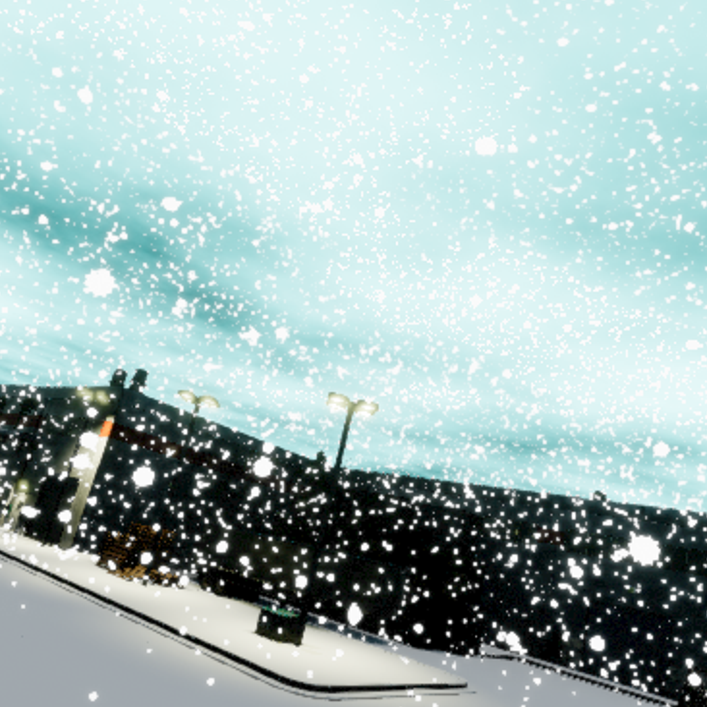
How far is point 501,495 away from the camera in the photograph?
45836 mm

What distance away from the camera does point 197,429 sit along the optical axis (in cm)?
4608

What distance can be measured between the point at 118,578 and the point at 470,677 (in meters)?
17.8

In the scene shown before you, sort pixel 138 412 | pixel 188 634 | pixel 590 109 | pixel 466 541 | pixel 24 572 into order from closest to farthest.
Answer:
pixel 590 109, pixel 188 634, pixel 24 572, pixel 466 541, pixel 138 412

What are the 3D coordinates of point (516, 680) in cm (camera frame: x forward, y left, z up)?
(2984, -803, -1629)

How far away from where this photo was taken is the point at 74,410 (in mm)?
45180

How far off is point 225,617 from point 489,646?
887 inches

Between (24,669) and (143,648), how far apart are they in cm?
519

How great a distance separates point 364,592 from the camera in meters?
32.2

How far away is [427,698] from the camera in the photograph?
68.3ft

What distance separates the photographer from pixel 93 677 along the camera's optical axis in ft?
46.8

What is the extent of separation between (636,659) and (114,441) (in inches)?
1409

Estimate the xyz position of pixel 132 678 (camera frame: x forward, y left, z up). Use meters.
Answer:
(14.85, 5.46, -8.11)

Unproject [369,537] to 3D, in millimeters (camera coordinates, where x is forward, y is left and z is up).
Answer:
(38810, -1029, -11950)

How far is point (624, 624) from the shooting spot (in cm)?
3817

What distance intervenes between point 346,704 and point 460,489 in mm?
31844

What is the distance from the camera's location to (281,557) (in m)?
36.5

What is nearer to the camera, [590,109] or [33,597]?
[590,109]

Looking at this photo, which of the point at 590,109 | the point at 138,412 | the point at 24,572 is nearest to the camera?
the point at 590,109

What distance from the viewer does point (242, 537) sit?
3910 centimetres

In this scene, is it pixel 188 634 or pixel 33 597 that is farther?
pixel 33 597

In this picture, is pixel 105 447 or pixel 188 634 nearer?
pixel 188 634

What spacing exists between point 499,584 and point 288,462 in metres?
19.9
